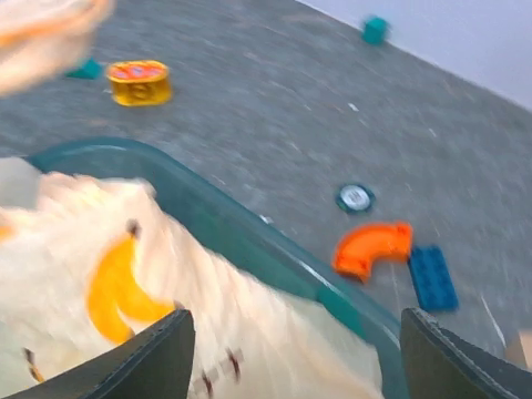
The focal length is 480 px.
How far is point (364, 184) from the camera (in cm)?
49.3
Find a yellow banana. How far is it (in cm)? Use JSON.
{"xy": [119, 297], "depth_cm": 18.8}
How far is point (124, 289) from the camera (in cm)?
18.8
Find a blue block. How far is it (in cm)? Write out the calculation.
Location: (432, 283)
Edges: (413, 284), (449, 274)
Size in the image = sqrt((449 - 413)^2 + (284 - 274)^2) = 37 px
Real size ≈ 3.3 cm
Distance = focal length * real size / size in the image = 480 * 3.3 / 37 = 42.8 cm
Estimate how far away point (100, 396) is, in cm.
8.2
